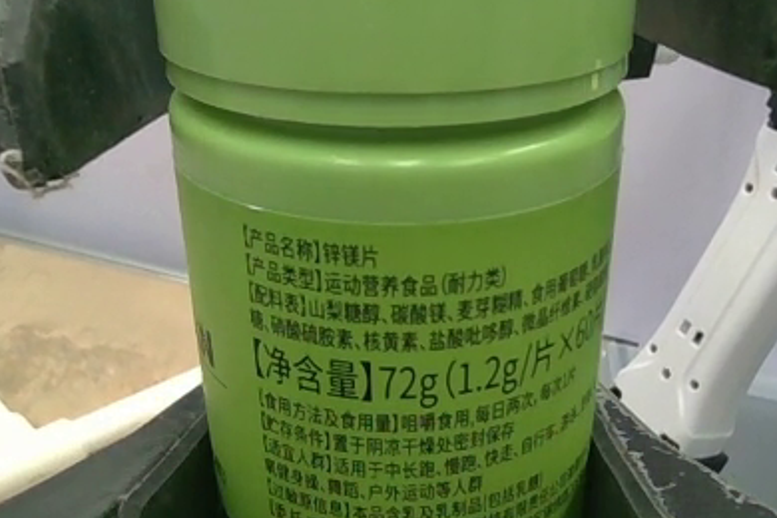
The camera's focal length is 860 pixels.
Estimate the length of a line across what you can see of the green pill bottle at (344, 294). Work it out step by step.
Real span ≈ 4.3 cm
Edges: (192, 294), (604, 294)
Span in pixels = 604 − 192 = 412 px
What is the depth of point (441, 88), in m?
0.07
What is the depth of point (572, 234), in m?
0.08
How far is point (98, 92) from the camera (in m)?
0.09
